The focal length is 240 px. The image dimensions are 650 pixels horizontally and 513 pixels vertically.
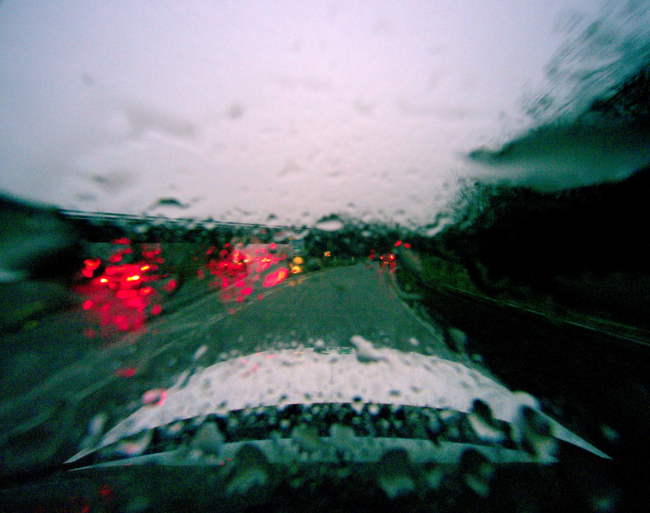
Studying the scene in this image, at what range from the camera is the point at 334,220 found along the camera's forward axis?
85.7 ft

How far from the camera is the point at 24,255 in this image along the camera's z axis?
32879mm

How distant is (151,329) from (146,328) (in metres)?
0.15

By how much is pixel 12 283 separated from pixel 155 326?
33.9 ft

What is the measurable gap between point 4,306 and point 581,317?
59.2ft

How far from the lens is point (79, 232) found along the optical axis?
27913 millimetres

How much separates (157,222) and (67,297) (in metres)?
23.9

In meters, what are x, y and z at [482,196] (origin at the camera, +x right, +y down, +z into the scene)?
(11.24, -4.25, 17.81)

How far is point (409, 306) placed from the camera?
7.52m

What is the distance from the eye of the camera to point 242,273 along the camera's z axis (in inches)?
850

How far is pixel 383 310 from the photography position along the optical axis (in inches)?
270

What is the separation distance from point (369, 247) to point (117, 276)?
45728 millimetres

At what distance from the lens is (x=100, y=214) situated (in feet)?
94.2

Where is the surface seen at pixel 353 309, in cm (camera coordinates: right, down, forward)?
(68, 154, 691)

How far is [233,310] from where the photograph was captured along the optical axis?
6771 mm

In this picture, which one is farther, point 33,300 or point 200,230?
point 200,230

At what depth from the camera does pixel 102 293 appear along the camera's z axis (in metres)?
11.3

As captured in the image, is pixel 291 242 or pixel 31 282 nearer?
pixel 31 282

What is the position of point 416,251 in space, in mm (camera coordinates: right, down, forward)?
(6944, -266, 19475)

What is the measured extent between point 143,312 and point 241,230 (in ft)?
115

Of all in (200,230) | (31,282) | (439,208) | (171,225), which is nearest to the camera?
(31,282)

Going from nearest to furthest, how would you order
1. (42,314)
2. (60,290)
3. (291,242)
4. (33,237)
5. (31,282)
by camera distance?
(42,314)
(31,282)
(60,290)
(33,237)
(291,242)

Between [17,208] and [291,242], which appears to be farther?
[291,242]
